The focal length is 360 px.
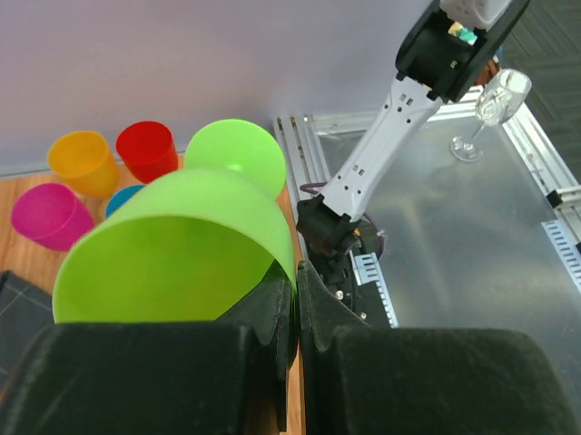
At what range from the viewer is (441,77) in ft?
1.307

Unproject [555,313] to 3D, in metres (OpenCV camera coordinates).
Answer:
(0.440, 0.157, 0.594)

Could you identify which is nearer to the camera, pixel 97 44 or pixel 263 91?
pixel 97 44

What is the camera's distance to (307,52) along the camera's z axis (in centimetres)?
63.3

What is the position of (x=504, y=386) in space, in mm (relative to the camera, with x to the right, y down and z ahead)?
(18, 14, 30)

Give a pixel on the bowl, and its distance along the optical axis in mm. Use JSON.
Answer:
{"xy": [173, 246], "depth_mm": 166}

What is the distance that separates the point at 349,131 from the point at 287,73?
0.183m

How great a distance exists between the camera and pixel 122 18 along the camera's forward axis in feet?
1.698

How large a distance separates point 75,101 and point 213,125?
1.730ft

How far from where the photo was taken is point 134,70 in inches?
23.41

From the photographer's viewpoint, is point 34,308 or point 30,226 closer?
point 30,226

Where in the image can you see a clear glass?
(490, 108)

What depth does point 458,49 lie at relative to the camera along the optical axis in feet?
1.270

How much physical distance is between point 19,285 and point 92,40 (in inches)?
15.89

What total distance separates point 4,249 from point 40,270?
8.1cm

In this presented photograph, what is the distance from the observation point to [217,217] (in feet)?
0.338

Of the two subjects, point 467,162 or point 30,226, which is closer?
point 30,226

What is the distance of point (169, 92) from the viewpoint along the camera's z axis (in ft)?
2.132

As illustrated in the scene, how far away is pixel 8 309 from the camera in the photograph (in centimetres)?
53.8
